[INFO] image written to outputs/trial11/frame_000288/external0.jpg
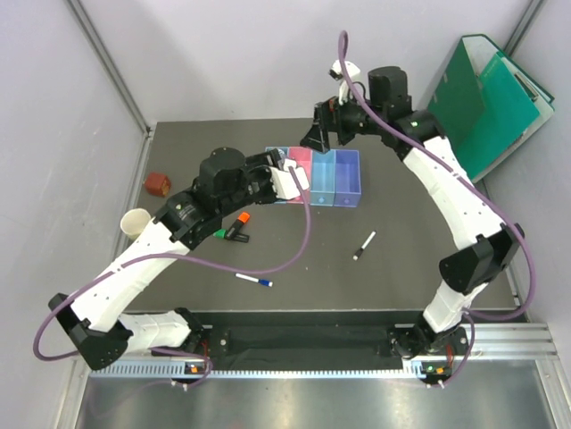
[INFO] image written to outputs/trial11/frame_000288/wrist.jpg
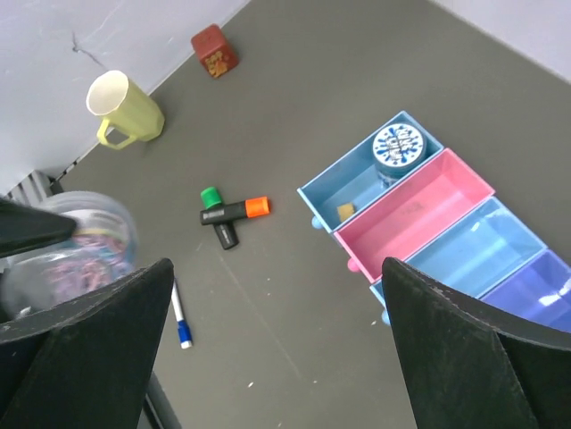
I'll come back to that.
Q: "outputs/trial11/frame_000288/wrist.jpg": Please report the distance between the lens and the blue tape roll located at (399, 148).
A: 42.2 cm
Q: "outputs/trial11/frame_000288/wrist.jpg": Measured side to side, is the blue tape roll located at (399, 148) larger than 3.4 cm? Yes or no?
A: Yes
